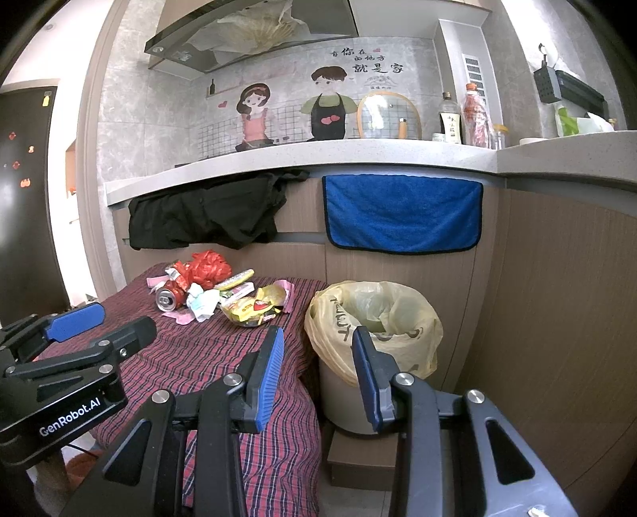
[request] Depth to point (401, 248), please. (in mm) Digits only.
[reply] 518
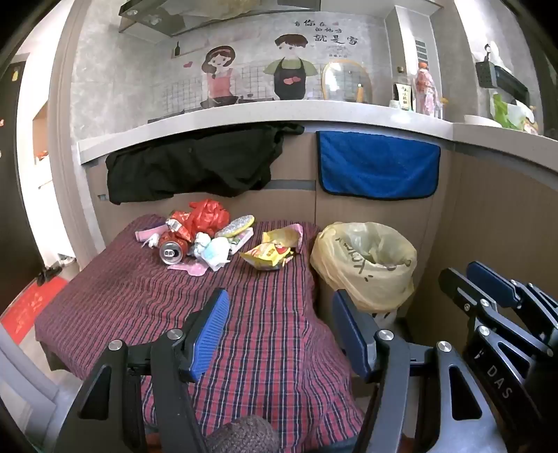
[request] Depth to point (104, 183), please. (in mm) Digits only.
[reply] 628
